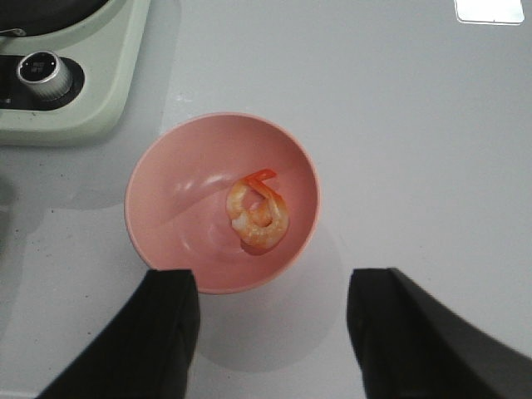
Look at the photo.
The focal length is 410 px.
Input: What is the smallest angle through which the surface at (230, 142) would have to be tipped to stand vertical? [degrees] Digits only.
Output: 26
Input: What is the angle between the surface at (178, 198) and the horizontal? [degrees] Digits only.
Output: 48
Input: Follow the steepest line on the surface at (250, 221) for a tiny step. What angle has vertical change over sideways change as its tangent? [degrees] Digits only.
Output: 2
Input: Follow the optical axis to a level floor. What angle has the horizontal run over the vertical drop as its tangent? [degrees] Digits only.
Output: 23
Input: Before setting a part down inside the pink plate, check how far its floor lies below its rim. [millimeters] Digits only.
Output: 49
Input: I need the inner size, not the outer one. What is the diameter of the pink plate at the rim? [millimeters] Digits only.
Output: 126
